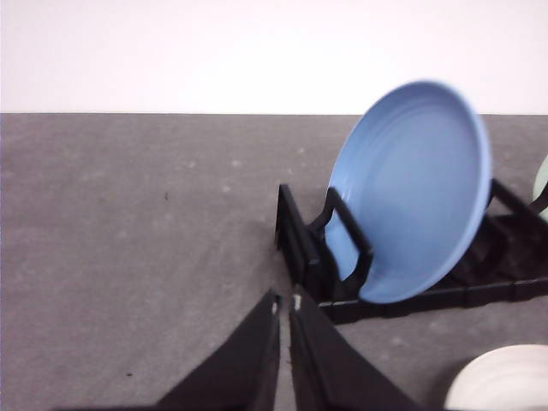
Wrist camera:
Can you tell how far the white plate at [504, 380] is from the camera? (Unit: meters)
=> 0.294 m.
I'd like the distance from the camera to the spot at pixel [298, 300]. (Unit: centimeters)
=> 11.4 cm.
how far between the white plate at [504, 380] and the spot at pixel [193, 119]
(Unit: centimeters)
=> 60.5 cm.
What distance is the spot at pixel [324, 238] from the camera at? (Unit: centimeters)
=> 41.6 cm.
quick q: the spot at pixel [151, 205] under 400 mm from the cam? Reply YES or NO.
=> NO.
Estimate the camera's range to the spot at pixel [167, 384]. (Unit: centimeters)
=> 29.3 cm.
